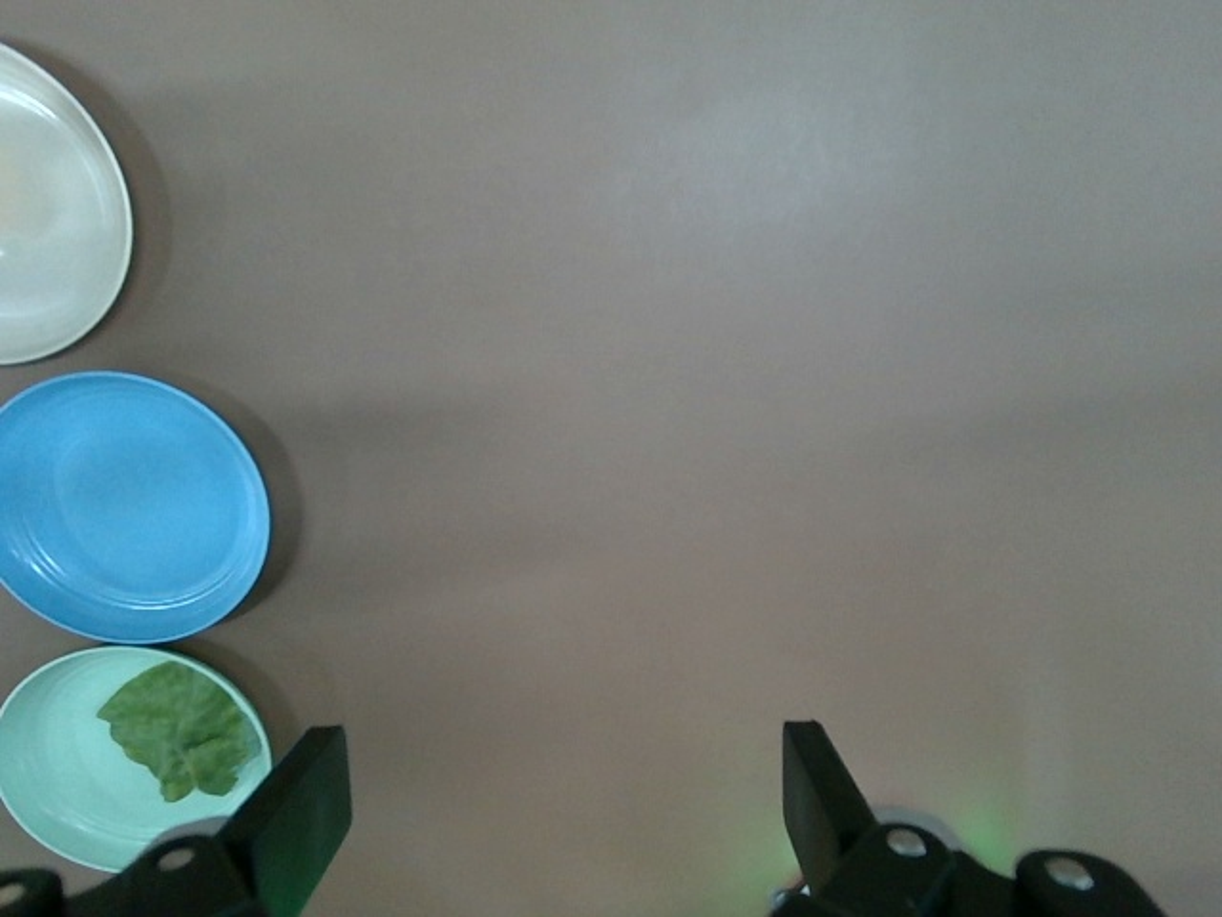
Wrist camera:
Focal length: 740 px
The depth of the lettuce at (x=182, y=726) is 55cm.
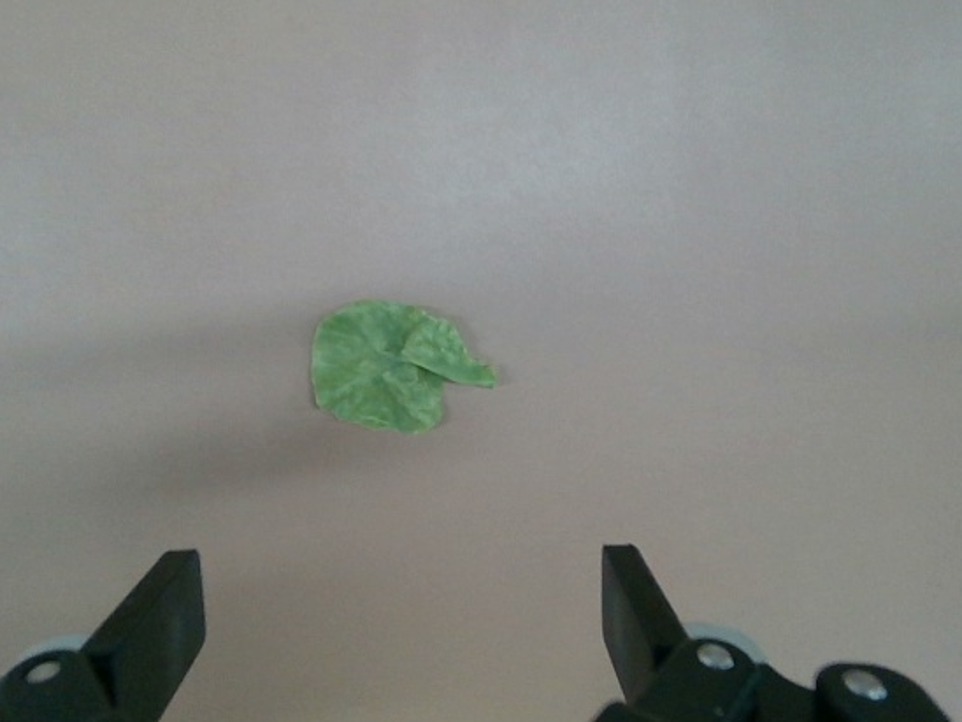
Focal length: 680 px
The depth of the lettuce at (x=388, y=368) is 53cm.
